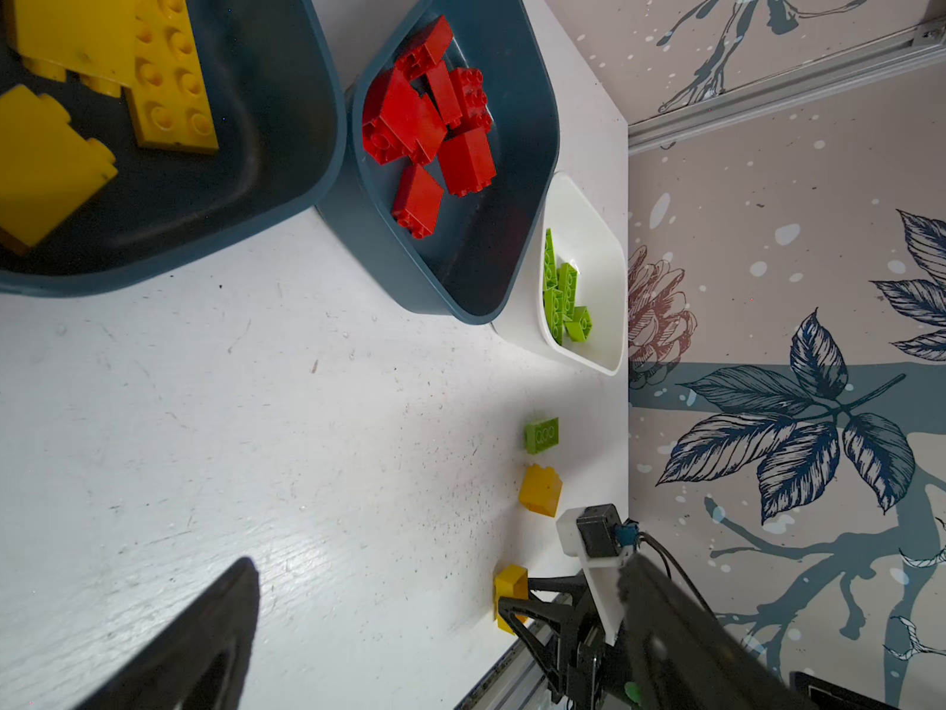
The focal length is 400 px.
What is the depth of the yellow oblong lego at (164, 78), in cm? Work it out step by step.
Actual size ≈ 3.1 cm
Edge pixels: (131, 87), (201, 70)
Apparent size = sqrt((201 - 131)^2 + (87 - 70)^2) = 72 px
Depth = focal length * actual size / apparent size = 400 * 3.1 / 72 = 17.2 cm
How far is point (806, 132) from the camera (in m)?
0.642
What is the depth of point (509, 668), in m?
0.422
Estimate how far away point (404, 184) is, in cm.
29.4
